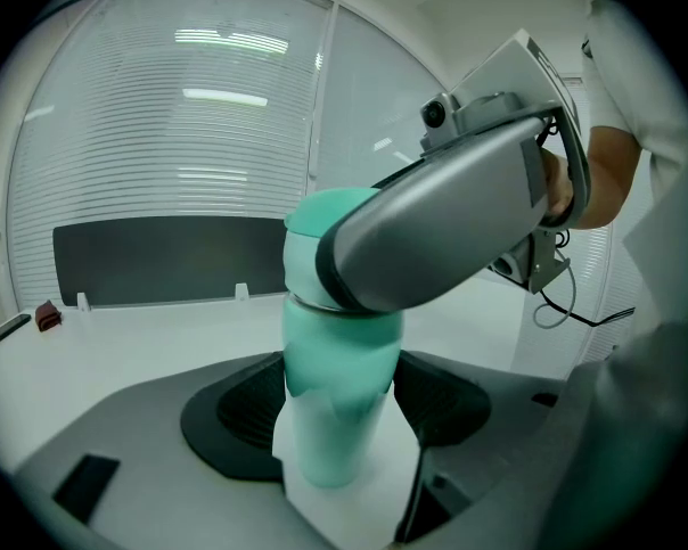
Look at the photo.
[request] How far back from the lens is the bottle at (x=338, y=358)?
[reply] 63 mm
[request] the depth at the surface at (x=336, y=347)?
[reply] 62 mm
[request] how much farther is the surface at (x=321, y=156) compared to the surface at (x=220, y=331)
[reply] 241 mm
[request] In this picture, how far from the camera is the surface at (x=202, y=292)?
[reply] 416 mm
[request] Distance from the surface at (x=212, y=234) to the surface at (x=321, y=156)?
[reply] 459 mm
[request] Straight-line distance, the bottle at (x=338, y=358) to the surface at (x=207, y=138)?
[reply] 654 mm
